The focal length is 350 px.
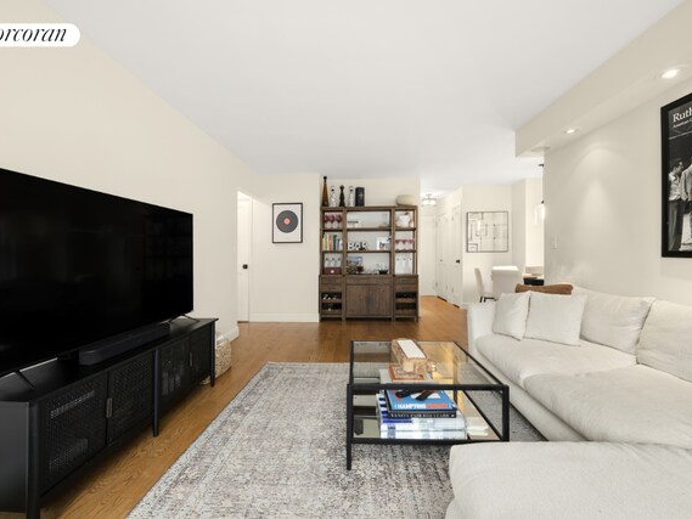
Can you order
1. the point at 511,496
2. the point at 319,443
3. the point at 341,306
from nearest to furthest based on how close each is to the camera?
the point at 511,496, the point at 319,443, the point at 341,306

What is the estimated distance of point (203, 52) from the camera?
2277 millimetres

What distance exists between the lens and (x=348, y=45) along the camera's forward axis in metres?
2.24

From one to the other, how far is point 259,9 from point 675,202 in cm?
285

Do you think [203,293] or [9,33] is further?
[203,293]

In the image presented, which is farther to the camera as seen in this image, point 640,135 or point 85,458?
point 640,135

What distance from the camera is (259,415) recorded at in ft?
7.65

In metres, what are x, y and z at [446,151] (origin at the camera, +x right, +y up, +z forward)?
(1.33, 1.43, 4.61)

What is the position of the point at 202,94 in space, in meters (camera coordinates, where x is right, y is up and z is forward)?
(-1.20, 1.38, 2.85)

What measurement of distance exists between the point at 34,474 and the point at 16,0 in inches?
85.9

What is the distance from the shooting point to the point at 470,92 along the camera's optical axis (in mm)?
2918

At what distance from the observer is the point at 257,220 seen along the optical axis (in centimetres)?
571

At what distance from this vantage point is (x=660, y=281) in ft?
8.08

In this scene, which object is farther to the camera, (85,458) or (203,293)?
(203,293)

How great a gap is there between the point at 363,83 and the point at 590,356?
8.17ft

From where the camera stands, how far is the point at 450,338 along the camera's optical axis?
14.9 ft

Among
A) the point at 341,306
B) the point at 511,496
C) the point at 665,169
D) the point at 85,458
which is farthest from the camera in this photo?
the point at 341,306

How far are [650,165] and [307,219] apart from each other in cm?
419

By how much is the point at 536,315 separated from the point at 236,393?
2416 mm

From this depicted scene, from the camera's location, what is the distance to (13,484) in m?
1.27

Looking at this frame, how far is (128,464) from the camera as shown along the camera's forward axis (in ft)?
5.83

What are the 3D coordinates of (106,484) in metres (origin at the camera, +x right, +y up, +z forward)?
(-1.14, -1.07, 1.62)

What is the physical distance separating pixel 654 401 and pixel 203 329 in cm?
273
